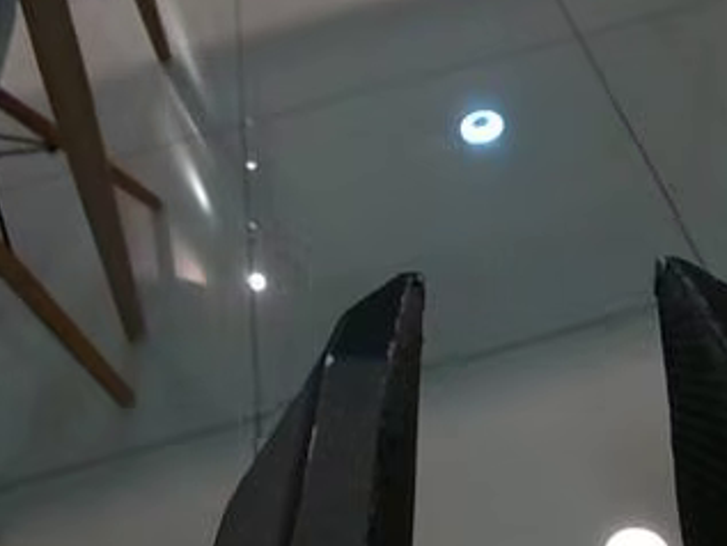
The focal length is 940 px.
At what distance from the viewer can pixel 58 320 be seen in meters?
0.998

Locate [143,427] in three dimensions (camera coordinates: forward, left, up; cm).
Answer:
(104.8, 23.0, -16.2)

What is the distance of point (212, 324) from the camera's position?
44.15 inches

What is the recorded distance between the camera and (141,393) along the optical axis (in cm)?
108.1

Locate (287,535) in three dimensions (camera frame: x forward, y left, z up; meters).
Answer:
(0.074, 0.005, -0.020)

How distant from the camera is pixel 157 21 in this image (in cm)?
144.9

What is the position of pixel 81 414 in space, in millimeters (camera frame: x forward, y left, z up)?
(1081, 303, -151)

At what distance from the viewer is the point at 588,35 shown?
1313 millimetres

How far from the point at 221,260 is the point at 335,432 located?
3.670 ft

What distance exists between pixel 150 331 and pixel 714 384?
1.090m

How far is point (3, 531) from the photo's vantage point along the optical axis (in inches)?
39.74

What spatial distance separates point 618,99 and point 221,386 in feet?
2.034

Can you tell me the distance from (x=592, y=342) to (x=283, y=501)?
0.924m

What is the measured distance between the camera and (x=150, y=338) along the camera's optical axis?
1.129 m

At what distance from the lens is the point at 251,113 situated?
1.366 metres

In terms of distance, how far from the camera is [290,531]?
2.91 inches

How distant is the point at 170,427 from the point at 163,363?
90mm
